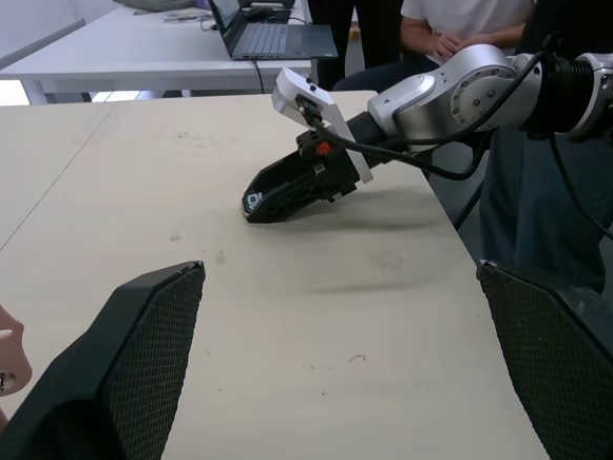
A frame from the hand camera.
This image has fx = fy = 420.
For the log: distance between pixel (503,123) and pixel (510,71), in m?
0.044 meters.
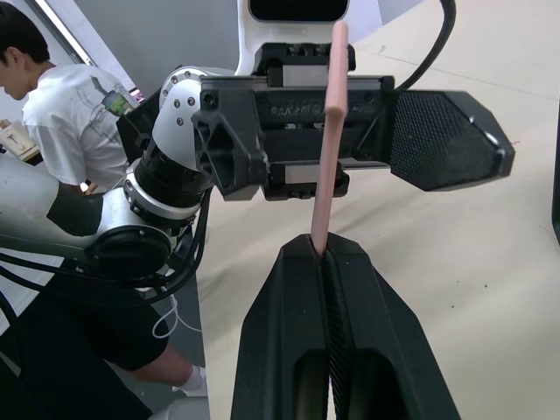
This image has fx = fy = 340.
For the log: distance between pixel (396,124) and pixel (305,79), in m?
0.039 meters.
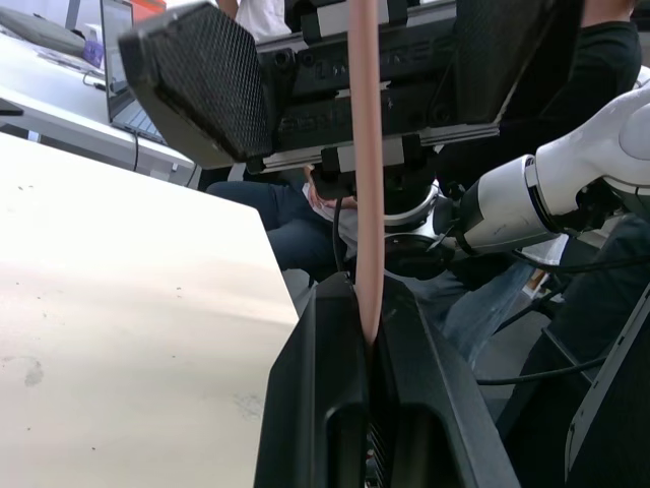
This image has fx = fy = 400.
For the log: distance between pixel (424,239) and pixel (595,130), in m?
0.126 meters.
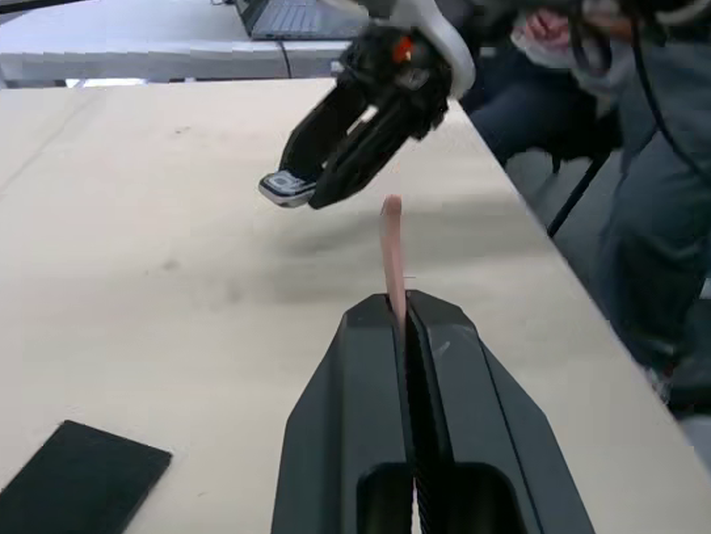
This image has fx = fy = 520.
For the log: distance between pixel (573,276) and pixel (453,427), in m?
0.292 meters.
